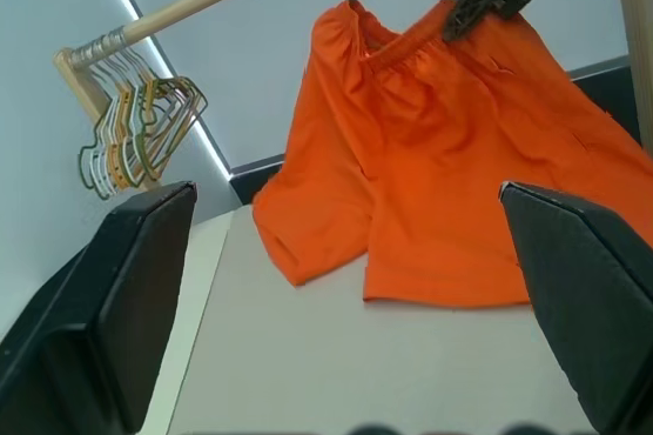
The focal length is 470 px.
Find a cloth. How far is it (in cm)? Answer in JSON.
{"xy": [413, 125], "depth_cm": 53.2}
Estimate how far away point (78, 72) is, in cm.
71.5
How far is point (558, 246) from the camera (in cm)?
8.3
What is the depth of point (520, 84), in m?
0.467
